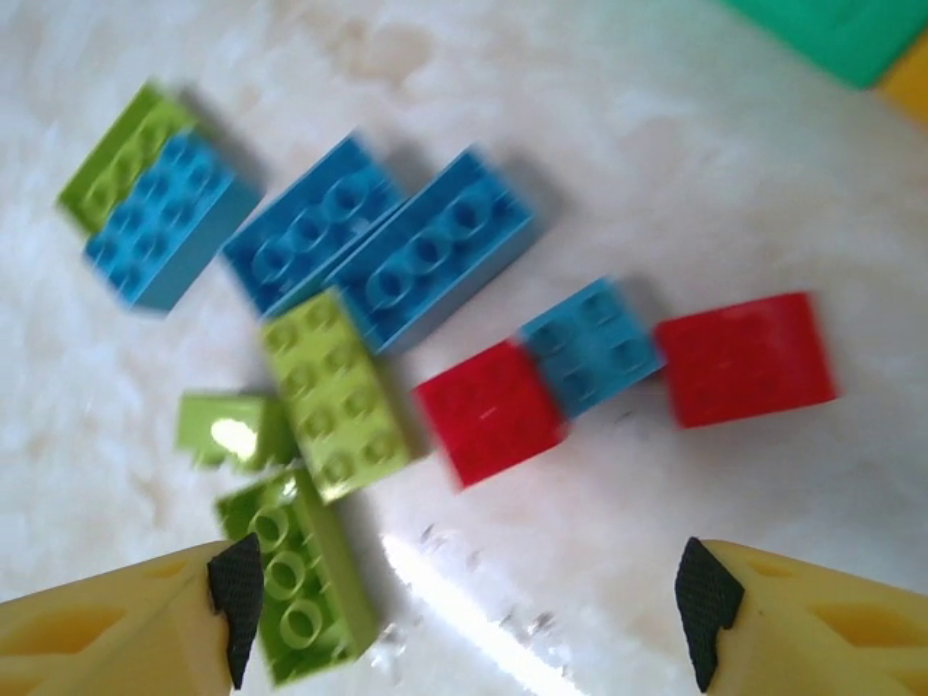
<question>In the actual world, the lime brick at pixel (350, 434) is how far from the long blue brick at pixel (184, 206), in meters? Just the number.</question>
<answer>0.103</answer>
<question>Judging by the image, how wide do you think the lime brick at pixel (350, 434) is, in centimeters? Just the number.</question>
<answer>3.3</answer>
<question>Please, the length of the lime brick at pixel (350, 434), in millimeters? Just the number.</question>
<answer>63</answer>
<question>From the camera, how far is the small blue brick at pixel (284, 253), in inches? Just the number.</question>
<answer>7.7</answer>
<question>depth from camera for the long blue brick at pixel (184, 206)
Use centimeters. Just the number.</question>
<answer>20.4</answer>
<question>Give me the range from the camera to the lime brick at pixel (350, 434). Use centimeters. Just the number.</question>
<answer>18.4</answer>
